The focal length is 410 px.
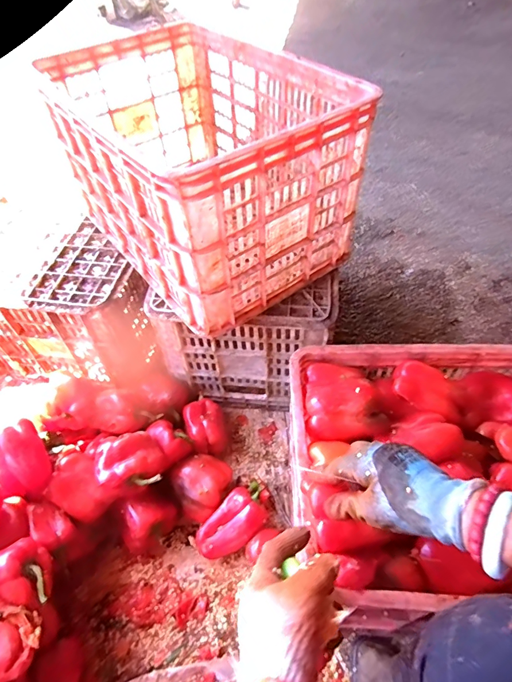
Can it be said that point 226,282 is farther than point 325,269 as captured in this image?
No

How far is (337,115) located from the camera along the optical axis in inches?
21.53

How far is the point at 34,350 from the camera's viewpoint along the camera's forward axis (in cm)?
87.9

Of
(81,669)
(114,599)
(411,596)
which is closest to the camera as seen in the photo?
(411,596)

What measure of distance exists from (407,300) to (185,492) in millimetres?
769

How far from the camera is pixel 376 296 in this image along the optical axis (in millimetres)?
1147

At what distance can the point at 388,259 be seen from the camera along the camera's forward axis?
124.7cm

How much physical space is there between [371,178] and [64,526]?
1507 mm

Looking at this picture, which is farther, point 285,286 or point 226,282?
point 285,286

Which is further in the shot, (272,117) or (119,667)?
(272,117)

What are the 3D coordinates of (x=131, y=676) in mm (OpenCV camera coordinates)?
(-189, 508, 623)

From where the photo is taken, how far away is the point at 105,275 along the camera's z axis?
79.7cm

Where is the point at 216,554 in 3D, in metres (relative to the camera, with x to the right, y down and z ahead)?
(-0.068, 0.368, 0.709)

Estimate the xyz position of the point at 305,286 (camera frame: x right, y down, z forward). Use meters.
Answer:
(0.091, -0.100, 0.758)

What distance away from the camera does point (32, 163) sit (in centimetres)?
110.1

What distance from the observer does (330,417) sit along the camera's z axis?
1.852 feet

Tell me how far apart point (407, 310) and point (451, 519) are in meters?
0.83

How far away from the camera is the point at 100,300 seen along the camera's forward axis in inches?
29.38

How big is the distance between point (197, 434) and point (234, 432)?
0.340 ft

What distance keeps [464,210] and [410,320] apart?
59.3 cm

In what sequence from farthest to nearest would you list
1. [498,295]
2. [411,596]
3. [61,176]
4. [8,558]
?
1. [498,295]
2. [61,176]
3. [8,558]
4. [411,596]

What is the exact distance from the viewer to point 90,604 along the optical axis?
0.71 metres

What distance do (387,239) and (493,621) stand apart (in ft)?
3.89
